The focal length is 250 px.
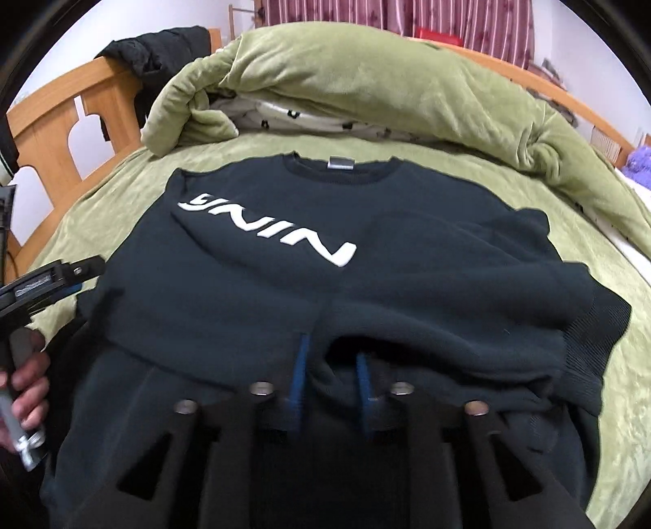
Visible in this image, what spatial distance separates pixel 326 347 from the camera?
0.394ft

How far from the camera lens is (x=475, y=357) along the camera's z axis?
0.389ft

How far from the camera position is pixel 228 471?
4.3 cm

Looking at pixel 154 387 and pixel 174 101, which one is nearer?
pixel 154 387

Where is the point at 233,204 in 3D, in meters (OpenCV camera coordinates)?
(-0.107, -0.080, 0.252)

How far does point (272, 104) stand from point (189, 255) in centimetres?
37.0

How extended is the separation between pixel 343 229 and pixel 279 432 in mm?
196

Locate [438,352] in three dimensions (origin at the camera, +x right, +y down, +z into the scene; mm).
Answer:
(57, 40, 120)

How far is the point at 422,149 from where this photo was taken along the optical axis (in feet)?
1.235

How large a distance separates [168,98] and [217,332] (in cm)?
53.9

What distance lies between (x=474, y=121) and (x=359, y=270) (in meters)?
0.377

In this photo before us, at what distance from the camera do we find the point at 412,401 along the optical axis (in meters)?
0.072

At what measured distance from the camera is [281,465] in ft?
0.356

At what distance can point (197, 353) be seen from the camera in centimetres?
15.3

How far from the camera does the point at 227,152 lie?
0.416 m

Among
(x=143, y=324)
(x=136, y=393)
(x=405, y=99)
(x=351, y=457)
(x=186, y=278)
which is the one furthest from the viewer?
(x=405, y=99)

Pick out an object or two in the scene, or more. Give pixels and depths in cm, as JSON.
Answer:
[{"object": "rolled green duvet", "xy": [365, 72], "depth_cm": 30.9}, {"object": "sweatshirt", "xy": [243, 276], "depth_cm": 20.0}]

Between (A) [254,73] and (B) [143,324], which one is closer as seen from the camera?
(B) [143,324]
